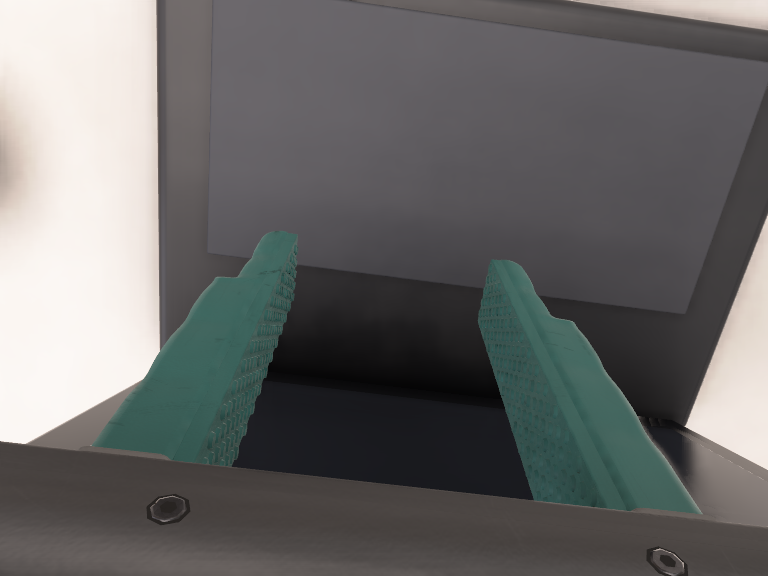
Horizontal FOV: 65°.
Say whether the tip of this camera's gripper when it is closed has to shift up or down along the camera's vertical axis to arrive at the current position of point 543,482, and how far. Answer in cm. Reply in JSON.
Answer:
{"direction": "down", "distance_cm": 4.3}

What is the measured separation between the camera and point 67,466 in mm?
73

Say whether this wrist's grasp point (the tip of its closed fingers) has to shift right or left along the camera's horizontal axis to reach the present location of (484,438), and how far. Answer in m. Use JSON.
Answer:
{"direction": "right", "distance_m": 0.043}

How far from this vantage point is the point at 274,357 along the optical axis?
1.222 ft

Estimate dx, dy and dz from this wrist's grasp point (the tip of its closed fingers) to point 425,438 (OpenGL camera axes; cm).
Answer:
(1.6, -6.8, -5.3)

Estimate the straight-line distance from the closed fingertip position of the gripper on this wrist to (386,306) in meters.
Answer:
0.151

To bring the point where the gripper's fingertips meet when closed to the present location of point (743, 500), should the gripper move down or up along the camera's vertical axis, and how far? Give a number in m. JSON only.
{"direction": "down", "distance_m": 0.085}

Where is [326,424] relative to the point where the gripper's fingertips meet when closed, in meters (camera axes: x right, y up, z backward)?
(-0.027, -0.062, -0.055)

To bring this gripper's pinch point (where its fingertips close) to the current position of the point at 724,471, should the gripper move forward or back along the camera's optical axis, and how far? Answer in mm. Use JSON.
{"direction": "forward", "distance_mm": 62}

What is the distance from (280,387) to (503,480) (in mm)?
142

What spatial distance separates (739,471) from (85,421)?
0.919ft

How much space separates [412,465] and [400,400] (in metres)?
0.104

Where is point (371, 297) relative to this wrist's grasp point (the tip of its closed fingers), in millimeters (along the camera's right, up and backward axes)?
(-10, -9, -148)

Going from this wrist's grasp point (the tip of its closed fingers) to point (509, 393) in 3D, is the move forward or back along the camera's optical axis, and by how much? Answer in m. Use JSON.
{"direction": "back", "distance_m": 0.050}

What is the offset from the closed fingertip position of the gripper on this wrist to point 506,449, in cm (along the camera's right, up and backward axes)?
(5.0, -7.2, -5.2)

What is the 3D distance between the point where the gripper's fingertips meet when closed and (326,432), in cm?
8.1

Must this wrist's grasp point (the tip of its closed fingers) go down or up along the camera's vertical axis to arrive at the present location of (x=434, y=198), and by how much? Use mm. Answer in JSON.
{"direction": "up", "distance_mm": 45}

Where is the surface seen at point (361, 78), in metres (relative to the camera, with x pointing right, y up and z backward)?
(-0.011, 0.106, -0.307)

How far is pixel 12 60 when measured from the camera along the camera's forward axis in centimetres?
33.0

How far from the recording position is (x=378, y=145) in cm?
32.0
